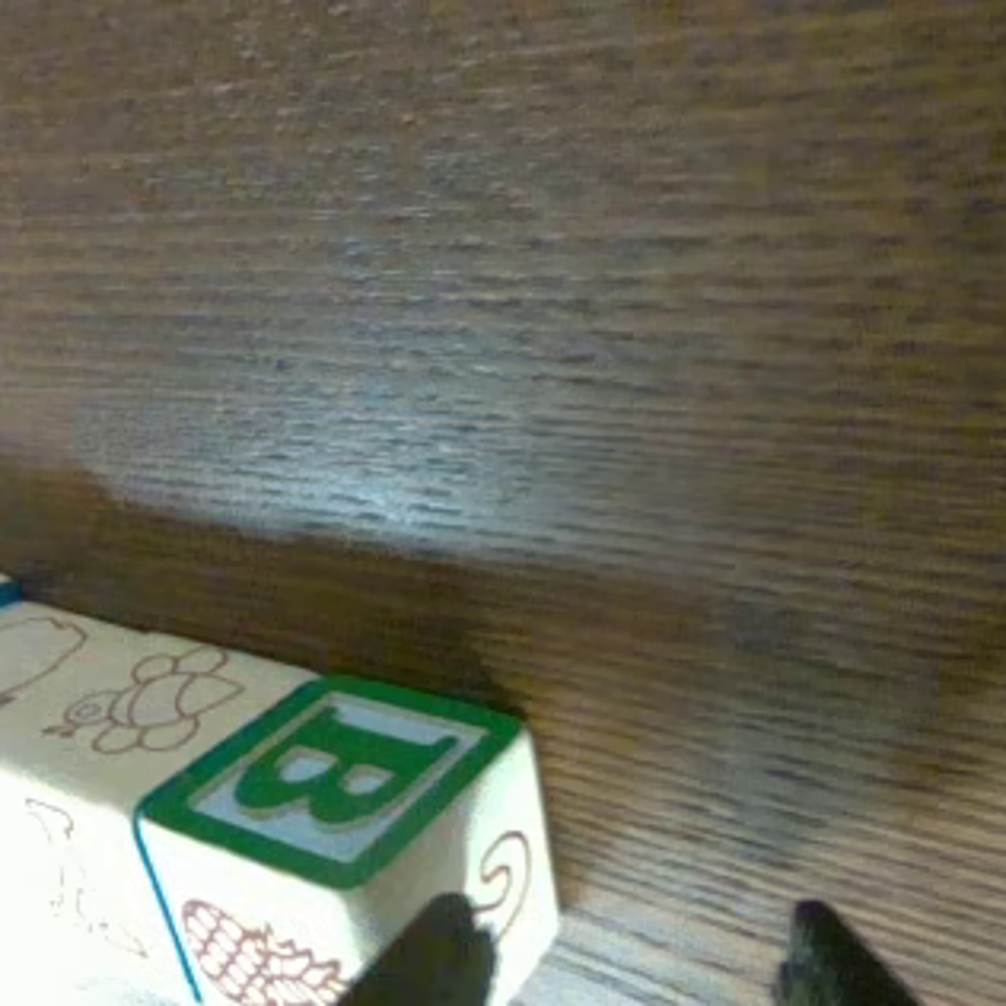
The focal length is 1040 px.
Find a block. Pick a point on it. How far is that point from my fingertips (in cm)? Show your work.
Where the fingertips would meet: at (622, 949), depth ≈ 9.5 cm
Block: at (361, 810), depth ≈ 10.3 cm
Forward = object depth - fingertip depth = 10.3 - 9.5 = 0.8 cm
Right of the fingertips ≈ -2.6 cm
Down from the fingertips ≈ -1.1 cm
Straight-line distance = √(forward² + right² + down²) = √(0.8² + (-2.6)² + (-1.1)²) = 2.9 cm
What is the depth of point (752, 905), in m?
0.11
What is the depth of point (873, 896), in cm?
10.2
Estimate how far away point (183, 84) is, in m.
0.10
